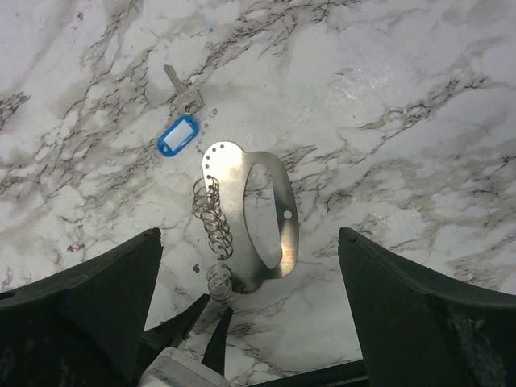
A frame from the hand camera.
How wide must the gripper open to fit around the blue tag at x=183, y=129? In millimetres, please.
I'd say 23 millimetres.
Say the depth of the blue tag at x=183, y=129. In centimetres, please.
That's 30.0 centimetres.
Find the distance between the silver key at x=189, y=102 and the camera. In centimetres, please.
Its depth is about 29.8 centimetres.
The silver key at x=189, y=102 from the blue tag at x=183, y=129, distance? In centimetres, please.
Around 2.6 centimetres, point to point.
